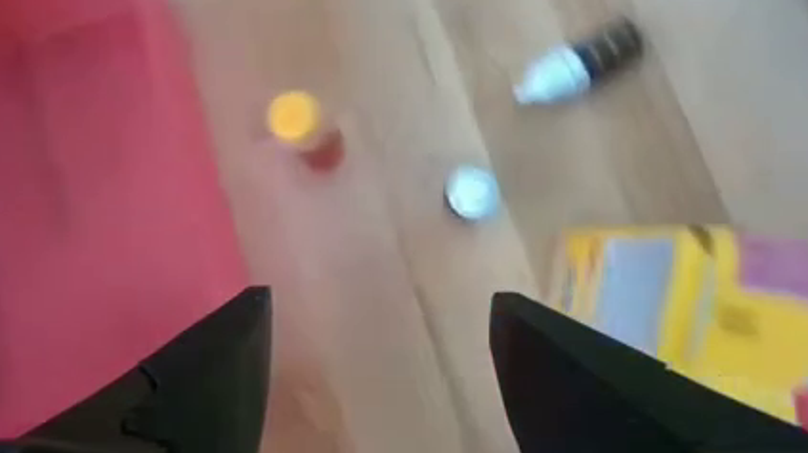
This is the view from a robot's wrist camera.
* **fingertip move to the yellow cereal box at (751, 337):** 7 centimeters to the right, 1 centimeter down, 1 centimeter forward
